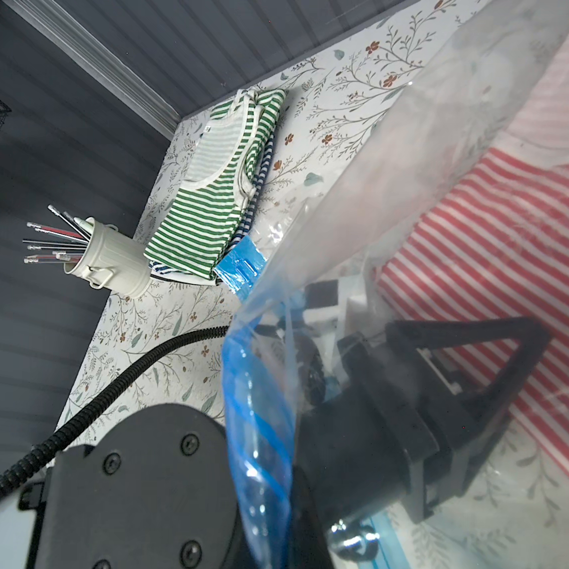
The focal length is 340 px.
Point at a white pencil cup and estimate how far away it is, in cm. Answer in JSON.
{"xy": [112, 265], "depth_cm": 53.1}
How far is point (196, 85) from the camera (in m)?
0.70
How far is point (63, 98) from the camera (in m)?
0.66
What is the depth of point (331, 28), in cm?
50.6
